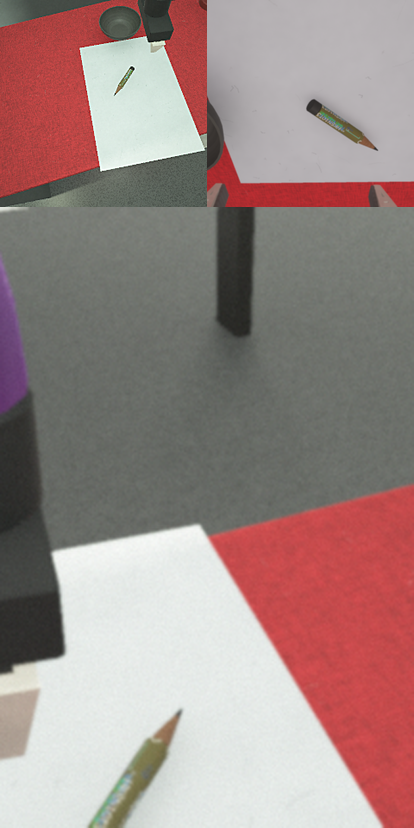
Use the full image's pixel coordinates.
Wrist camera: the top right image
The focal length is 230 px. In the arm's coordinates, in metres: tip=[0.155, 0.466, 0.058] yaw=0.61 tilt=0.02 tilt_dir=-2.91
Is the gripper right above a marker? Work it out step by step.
Marker: pixel (338, 123)
Where the gripper would land: (308, 79)
Gap right in the image: about 0.034 m
Gap up in the image: about -0.048 m
Image right, in the arm's axes = (cos(yaw), sin(yaw)) = (cos(0.61), sin(0.61)) = (0.820, 0.573)
Image up, in the arm's axes = (-sin(yaw), cos(yaw)) = (-0.573, 0.820)
Move = gap right * image right + gap up * image up = 0.034 * (0.820, 0.573) + (-0.048) * (-0.573, 0.820) = (0.055, -0.020) m
Goal = tip + move = (0.155, 0.466) + (0.055, -0.020) = (0.210, 0.446) m
Distance to move = sqrt(0.055^2 + (-0.020)^2) = 0.059 m
Lined up (within 0.02 m)? 0.059 >= 0.02, so no
